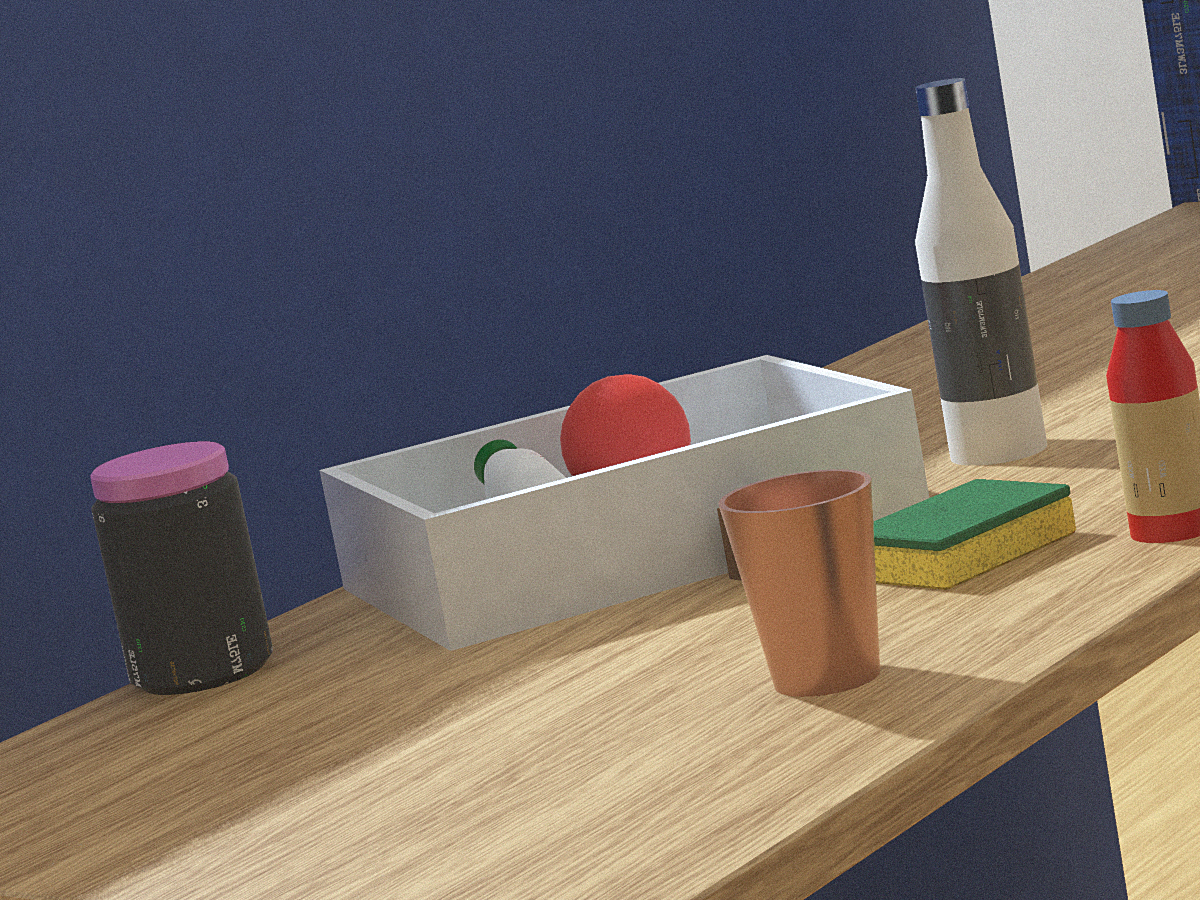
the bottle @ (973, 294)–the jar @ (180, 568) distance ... 0.5 meters
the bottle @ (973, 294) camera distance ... 1.9 meters
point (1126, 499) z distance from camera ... 1.7 meters
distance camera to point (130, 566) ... 1.7 meters
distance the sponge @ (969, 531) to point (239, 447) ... 0.6 meters
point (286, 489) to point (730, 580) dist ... 0.5 meters
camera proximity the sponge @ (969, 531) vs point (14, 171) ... the sponge @ (969, 531)
